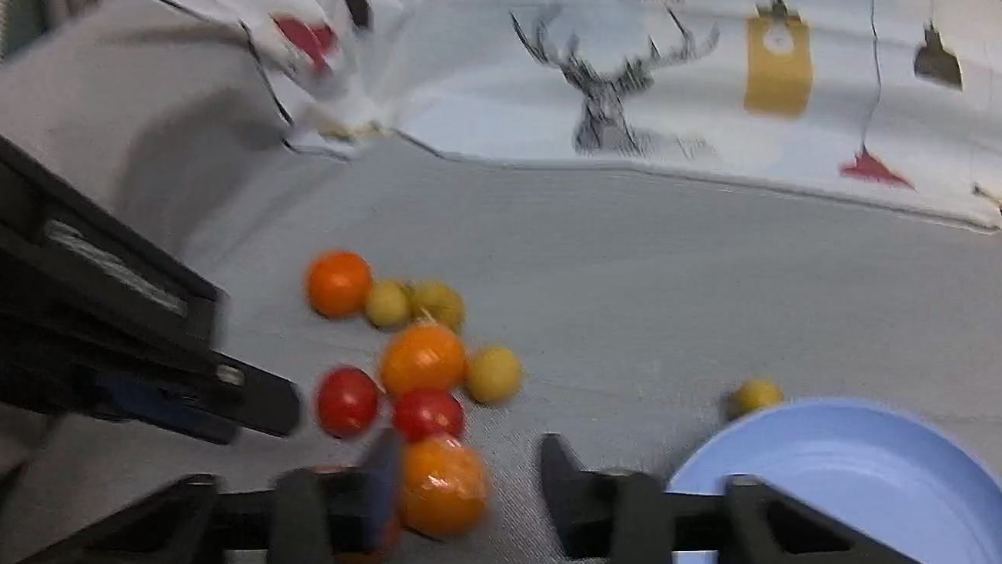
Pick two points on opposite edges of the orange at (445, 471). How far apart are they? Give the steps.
Physical size ~ 4.2 cm
Opposite edges: (444, 539), (446, 433)
Apparent size = sqrt((446 - 444)**2 + (539 - 433)**2) = 106 px
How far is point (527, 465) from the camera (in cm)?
24.7
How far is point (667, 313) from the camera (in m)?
0.31
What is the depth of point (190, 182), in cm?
35.6
